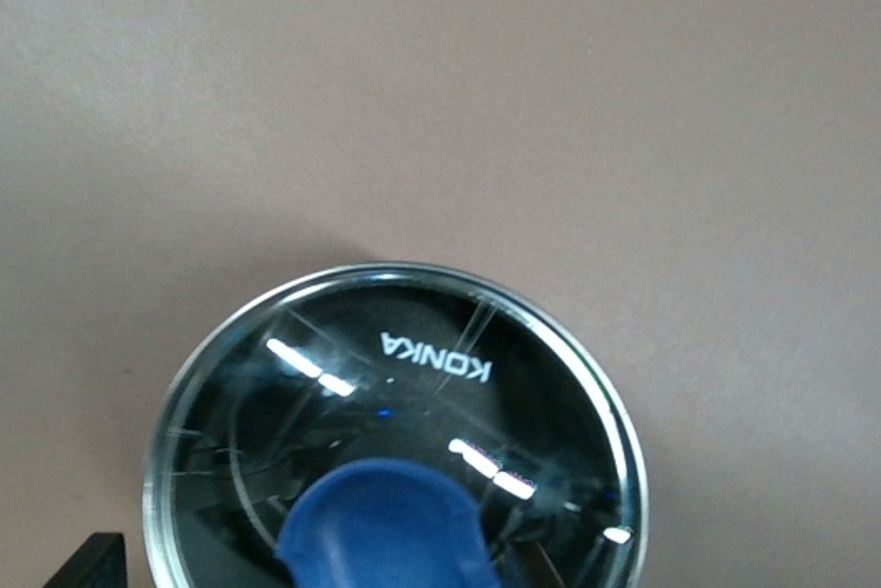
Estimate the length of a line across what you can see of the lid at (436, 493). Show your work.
Real size ≈ 16.7 cm
Opposite edges: (145, 493), (644, 493)
Size in pixels = 644 - 145 = 499 px
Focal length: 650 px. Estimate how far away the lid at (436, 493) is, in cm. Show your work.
Distance from the camera = focal length · real size / size in pixels = 650 · 16.7 / 499 = 21.8 cm
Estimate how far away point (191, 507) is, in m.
0.230
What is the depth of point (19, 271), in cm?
30.7
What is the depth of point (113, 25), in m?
0.297
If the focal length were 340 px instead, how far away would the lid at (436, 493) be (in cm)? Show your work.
Distance from the camera = focal length · real size / size in pixels = 340 · 16.7 / 499 = 11.4 cm
